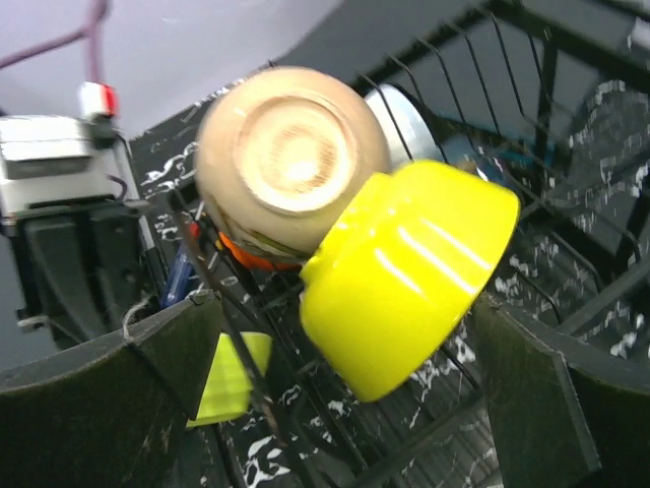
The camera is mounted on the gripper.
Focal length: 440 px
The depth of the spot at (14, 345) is 59.5 centimeters.
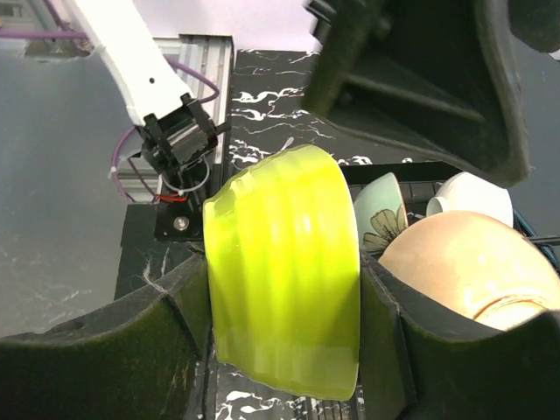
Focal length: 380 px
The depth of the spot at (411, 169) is 56.3 centimeters.
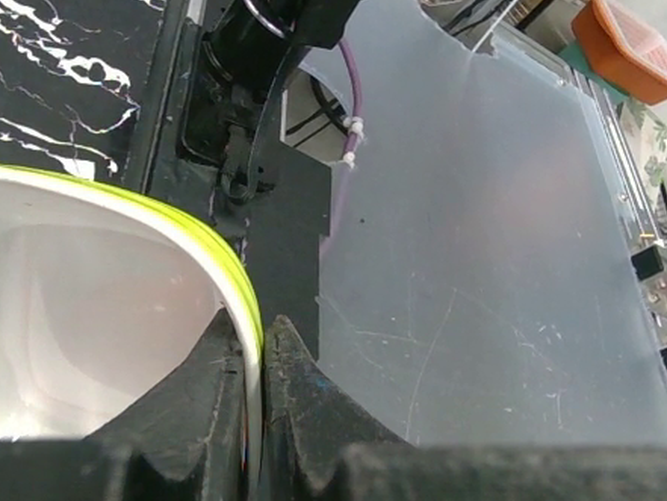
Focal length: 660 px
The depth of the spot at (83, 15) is 40.8 centimeters.
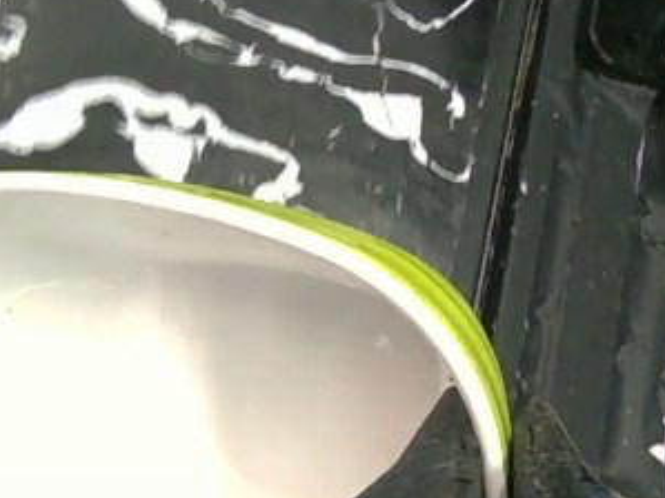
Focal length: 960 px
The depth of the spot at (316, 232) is 12.0 centimeters.
